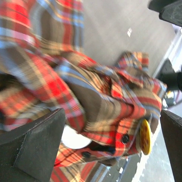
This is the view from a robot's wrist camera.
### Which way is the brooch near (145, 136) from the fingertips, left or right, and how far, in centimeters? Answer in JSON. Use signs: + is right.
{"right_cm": 4.4}

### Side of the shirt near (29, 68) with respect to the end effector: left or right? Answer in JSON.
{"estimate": "left"}

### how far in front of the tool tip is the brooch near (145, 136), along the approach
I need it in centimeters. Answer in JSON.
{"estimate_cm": 1.4}

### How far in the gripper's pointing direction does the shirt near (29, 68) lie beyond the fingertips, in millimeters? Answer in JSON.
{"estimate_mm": 38}

